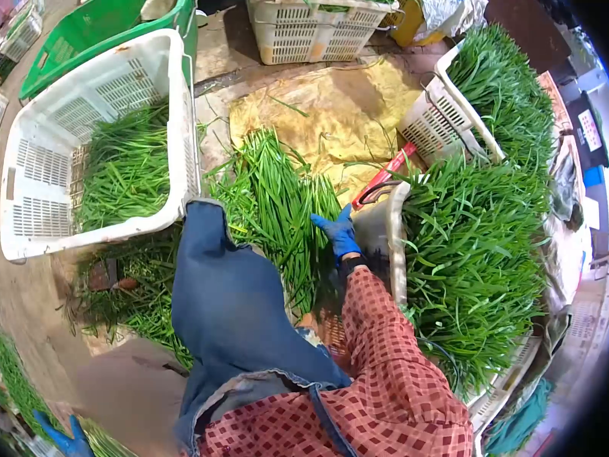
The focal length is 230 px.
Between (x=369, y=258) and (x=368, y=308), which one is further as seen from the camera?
(x=369, y=258)

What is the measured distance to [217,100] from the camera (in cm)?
67.2

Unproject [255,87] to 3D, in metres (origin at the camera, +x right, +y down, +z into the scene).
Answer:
(-0.159, -0.490, 0.698)

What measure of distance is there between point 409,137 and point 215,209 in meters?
0.71

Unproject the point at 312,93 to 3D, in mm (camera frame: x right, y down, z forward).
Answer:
(38, -474, 727)

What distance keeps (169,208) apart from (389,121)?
2.624 ft

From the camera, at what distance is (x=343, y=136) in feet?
2.43

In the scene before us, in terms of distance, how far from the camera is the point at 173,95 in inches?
12.39

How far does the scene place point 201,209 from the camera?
13.80 inches

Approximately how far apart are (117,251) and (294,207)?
0.56 metres

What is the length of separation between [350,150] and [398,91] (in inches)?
16.36

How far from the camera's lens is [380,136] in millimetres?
761

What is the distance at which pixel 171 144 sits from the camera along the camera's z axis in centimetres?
31.2

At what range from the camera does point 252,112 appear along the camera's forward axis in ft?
2.11

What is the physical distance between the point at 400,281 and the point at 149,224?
1.399 feet

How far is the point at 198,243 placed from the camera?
300mm

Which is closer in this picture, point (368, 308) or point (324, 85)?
point (368, 308)

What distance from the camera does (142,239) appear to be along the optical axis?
0.54m

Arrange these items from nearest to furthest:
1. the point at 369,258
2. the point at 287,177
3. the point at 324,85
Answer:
the point at 369,258 → the point at 287,177 → the point at 324,85

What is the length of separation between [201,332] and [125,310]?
0.54m

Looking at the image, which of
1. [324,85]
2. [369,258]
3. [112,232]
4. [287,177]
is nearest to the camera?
[112,232]

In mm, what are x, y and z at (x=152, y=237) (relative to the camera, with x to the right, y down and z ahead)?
(-389, 28, 513)
